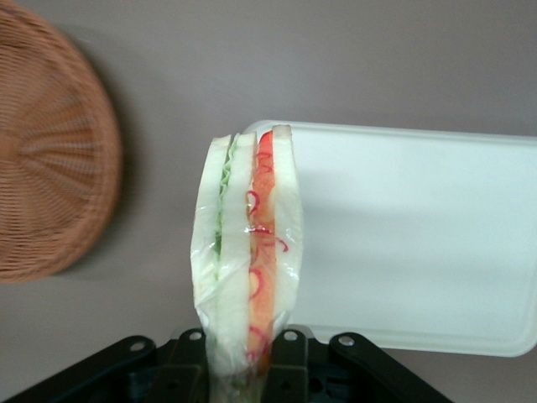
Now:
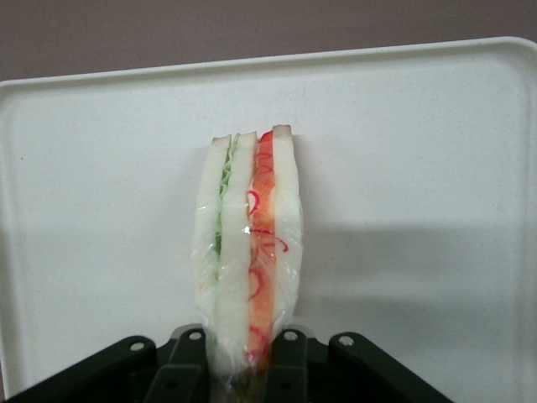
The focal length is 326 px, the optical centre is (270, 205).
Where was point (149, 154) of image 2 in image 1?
[351, 176]
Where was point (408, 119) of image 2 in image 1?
[502, 177]
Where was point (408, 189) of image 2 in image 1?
[494, 214]
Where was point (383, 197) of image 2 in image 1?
[479, 217]
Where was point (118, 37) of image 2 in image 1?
[344, 103]
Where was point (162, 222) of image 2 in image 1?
[350, 216]
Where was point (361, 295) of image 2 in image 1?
[457, 267]
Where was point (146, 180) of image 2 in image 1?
[345, 191]
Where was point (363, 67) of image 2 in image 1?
[484, 145]
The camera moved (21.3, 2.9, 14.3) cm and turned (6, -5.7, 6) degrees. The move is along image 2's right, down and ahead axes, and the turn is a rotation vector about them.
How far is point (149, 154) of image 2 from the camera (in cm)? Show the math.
Same point in image 1: (351, 176)
Lens distortion: small
Corrected for the turn = (351, 176) rotated by (-6, 5.7, -6) degrees = (384, 200)
Disparity in x = 384 − 149 = 235 px
Pixels from centre = 384 − 270 = 114 px
Depth = (focal length × move right − pixels from centre × move ahead) ÷ disparity = (326 × 21.3 − 114 × 14.3) ÷ 235 = (6943.8 − 1630.2) ÷ 235 = 5313.6 ÷ 235 = 22.6 cm
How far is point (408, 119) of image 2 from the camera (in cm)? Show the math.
Same point in image 1: (502, 177)
Lens distortion: small
Corrected for the turn = (502, 177) rotated by (-6, 5.7, -6) degrees = (550, 183)
Disparity in x = 550 − 408 = 142 px
Pixels from centre = 550 − 270 = 280 px
Depth = (focal length × move right − pixels from centre × move ahead) ÷ disparity = (326 × 21.3 − 280 × 14.3) ÷ 142 = (6943.8 − 4004) ÷ 142 = 2939.8 ÷ 142 = 20.7 cm
